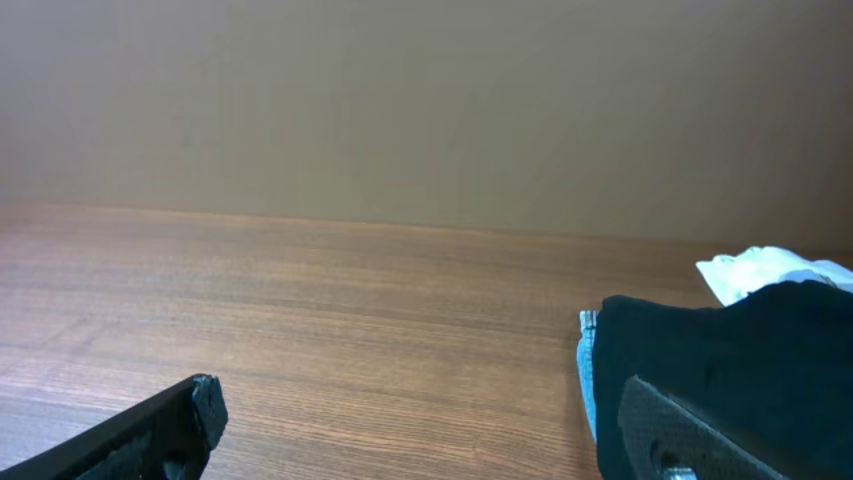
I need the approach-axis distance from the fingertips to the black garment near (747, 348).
0.226m
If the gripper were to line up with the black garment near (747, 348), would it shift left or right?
Right
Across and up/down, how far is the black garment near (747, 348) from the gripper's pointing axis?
Right 0.277m; down 0.168m
